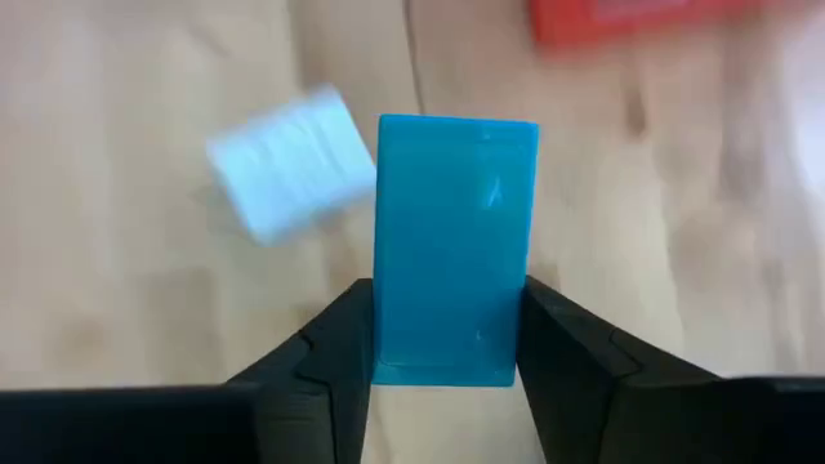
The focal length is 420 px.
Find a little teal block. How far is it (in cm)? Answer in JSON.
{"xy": [456, 163], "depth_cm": 9.3}
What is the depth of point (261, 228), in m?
0.136
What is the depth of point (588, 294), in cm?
16.2
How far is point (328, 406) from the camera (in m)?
0.060
